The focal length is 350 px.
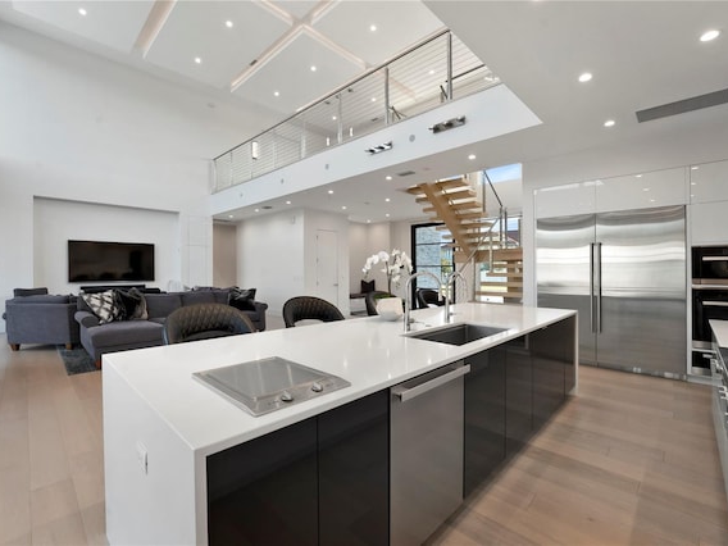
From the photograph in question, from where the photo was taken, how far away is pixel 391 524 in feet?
4.33

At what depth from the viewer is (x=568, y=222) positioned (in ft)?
14.5

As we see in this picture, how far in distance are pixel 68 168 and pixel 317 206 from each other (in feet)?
17.5

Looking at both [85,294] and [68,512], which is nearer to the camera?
[68,512]

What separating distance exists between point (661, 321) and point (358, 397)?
4291mm

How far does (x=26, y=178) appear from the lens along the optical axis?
23.8 ft

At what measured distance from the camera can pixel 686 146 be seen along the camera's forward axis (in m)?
3.62

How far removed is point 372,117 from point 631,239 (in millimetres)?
7010

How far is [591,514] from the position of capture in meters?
1.75

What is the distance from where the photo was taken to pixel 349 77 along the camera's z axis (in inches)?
312

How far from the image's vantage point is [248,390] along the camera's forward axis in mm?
1116

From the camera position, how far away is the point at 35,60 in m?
7.44

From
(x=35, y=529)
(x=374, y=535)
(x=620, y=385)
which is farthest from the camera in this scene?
(x=620, y=385)

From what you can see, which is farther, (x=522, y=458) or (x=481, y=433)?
(x=522, y=458)

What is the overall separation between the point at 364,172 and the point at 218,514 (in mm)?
5053

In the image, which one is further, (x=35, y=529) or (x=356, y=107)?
(x=356, y=107)

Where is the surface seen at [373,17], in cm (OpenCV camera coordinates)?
(18, -442, 604)

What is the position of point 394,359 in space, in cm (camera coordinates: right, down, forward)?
(14, 38, 153)

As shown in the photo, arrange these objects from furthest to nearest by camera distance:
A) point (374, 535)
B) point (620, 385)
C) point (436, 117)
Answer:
point (436, 117), point (620, 385), point (374, 535)

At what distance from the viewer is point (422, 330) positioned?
2.22m

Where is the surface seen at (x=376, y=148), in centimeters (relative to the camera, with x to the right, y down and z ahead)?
(19, -183, 513)

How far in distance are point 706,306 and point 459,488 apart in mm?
3647

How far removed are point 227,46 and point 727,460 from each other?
338 inches
